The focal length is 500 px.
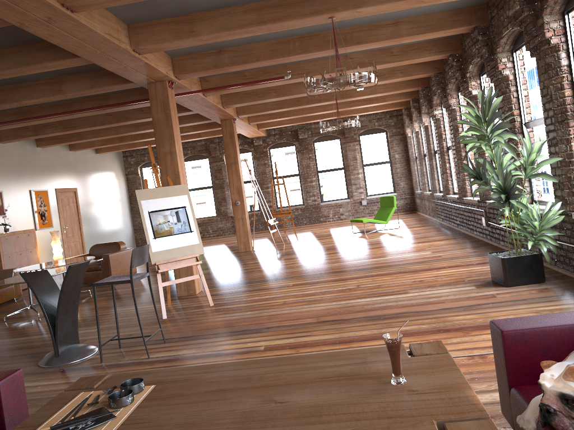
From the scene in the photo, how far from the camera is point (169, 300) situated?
6.57 metres

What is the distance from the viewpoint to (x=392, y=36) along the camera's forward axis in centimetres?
670

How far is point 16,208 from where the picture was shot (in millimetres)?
10890

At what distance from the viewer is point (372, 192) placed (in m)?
16.1

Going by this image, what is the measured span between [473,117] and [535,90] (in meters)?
1.58

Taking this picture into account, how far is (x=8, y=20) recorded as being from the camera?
4244 mm

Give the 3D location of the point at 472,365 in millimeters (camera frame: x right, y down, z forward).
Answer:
(1228, 1150, 3282)

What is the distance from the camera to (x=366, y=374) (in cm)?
199

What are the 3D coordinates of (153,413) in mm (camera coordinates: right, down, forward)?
(-509, 847, 1897)

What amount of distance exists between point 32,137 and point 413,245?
8.06 m

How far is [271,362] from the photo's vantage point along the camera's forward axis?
2.28m

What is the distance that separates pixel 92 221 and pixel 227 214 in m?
4.23

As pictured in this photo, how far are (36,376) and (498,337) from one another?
12.9ft

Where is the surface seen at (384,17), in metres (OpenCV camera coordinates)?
(1.29, -2.31, 6.57)

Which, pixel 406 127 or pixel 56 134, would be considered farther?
pixel 406 127

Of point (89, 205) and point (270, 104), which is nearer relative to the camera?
point (270, 104)

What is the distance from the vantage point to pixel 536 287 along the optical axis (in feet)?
16.3

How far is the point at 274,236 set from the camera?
553 inches

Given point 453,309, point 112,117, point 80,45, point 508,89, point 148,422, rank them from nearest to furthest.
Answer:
point 148,422 < point 453,309 < point 80,45 < point 508,89 < point 112,117

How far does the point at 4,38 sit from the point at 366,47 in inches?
177

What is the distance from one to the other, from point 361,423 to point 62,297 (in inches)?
151

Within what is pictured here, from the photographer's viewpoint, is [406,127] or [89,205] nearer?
[89,205]

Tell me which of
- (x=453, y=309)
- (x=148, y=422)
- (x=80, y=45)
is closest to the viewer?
(x=148, y=422)
